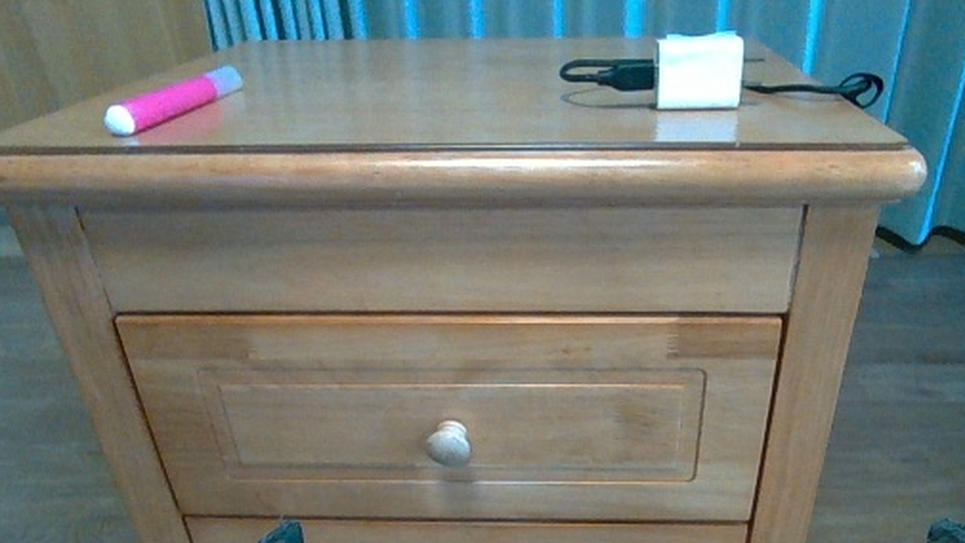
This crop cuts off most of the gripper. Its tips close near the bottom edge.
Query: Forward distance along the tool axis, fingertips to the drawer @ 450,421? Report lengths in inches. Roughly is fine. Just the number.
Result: 12
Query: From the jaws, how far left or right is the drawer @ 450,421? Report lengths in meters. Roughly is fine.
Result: left: 0.06
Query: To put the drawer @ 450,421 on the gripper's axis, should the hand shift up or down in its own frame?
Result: down
